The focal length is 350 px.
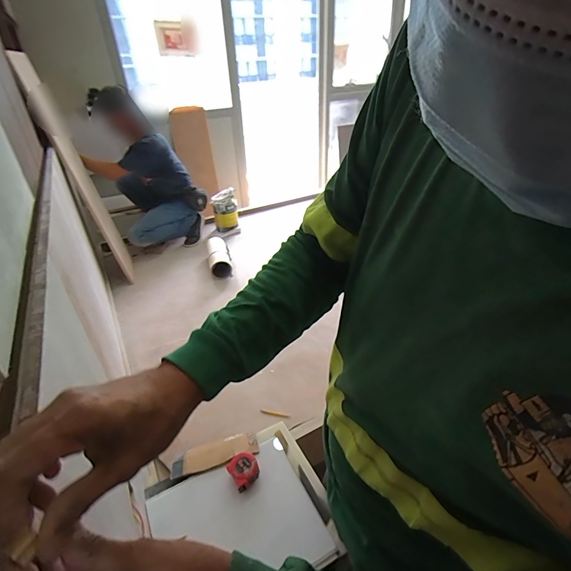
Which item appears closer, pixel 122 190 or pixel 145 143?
pixel 145 143

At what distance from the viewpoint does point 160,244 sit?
2.28 meters

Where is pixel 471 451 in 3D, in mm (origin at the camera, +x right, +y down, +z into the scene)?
(114, 102, 216)

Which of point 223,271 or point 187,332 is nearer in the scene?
point 187,332

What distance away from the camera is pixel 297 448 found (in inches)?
33.58

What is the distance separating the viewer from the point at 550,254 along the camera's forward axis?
174 mm

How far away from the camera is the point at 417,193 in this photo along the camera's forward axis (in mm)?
258

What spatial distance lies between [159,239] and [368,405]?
7.039 feet

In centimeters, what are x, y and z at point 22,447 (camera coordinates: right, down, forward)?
(-17.1, 10.5, 22.8)

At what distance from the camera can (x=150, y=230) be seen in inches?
85.64

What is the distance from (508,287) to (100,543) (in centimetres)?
32.5

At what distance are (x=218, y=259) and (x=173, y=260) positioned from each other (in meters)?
0.38

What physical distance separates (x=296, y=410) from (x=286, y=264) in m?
0.99

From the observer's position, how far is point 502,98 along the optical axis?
0.07m

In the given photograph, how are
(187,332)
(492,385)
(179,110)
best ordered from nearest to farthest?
(492,385) < (187,332) < (179,110)

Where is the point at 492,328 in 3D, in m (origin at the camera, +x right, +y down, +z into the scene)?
(0.121, 0.025, 0.205)

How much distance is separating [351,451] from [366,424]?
0.04 metres

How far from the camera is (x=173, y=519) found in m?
0.72

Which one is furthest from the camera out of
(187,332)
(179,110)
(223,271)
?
(179,110)

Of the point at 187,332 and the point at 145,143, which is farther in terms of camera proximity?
the point at 145,143

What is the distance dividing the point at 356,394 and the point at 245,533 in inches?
21.79

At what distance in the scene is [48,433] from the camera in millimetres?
236

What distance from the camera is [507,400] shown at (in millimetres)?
199
